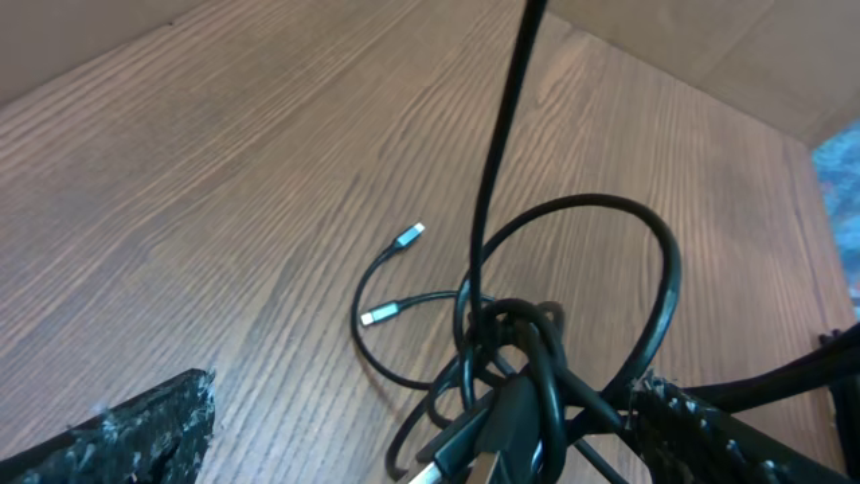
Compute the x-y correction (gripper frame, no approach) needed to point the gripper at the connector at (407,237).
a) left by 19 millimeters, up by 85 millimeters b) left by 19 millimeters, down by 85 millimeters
b)
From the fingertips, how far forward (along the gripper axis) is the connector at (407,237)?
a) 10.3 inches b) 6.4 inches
a)
